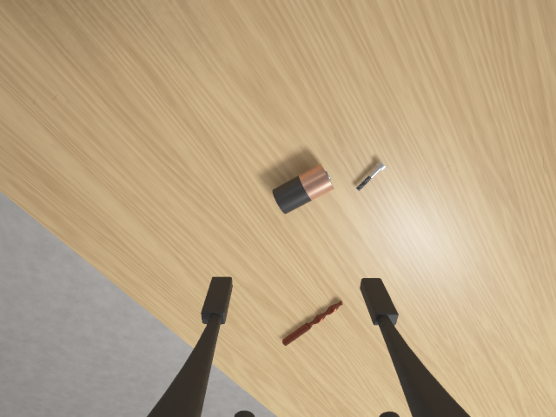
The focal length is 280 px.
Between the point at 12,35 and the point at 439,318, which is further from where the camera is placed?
the point at 439,318

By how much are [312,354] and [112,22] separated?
1.337 ft

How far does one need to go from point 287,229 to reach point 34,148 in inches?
9.61

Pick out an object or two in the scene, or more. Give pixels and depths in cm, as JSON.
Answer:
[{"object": "battery", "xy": [302, 188], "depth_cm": 24.2}, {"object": "bolt", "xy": [372, 175], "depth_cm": 25.6}]

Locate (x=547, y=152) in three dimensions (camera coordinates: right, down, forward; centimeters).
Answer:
(24.5, -5.1, 25.4)

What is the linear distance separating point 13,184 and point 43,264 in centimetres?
149.9

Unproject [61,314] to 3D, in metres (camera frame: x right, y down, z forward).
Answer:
(-1.203, 0.591, 1.555)

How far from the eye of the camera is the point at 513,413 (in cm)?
43.4

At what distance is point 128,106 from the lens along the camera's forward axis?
9.29 inches

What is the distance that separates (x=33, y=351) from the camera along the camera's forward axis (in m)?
1.685

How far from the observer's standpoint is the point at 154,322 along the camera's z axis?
1.583 m

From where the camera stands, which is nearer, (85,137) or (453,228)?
(85,137)

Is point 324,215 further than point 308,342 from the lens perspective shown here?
No

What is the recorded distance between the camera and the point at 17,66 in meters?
0.223

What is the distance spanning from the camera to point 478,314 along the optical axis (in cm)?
34.2

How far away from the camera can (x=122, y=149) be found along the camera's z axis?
0.252 m

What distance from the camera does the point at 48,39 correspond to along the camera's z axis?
0.704 ft

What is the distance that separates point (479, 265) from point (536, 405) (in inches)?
12.28
